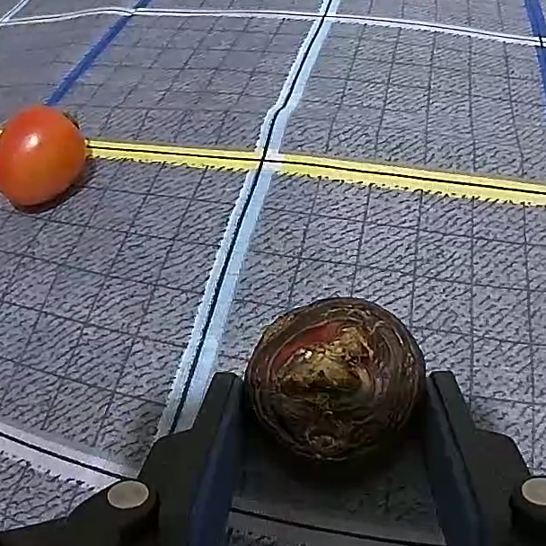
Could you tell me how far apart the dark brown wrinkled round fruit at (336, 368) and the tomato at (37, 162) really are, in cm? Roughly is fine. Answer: That's roughly 12 cm.
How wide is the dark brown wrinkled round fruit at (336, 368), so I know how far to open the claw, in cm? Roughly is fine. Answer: Maybe 4 cm.
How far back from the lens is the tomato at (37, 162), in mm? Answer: Maybe 155 mm.
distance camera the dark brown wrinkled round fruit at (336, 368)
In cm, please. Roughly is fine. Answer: Its depth is about 10 cm.
